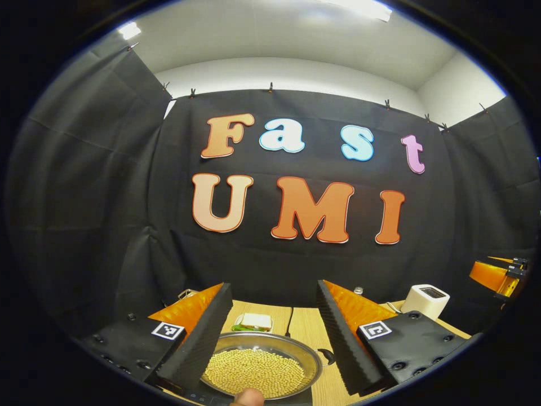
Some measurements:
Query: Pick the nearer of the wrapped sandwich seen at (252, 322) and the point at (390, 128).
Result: wrapped sandwich seen at (252, 322)
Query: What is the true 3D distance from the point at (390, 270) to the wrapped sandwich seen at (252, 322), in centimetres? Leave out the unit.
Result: 67.8
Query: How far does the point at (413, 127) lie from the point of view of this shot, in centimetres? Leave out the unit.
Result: 66.1
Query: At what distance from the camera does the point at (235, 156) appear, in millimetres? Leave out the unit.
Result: 837
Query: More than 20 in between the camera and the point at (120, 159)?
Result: yes
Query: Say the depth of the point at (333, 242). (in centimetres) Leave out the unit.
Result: 73.8
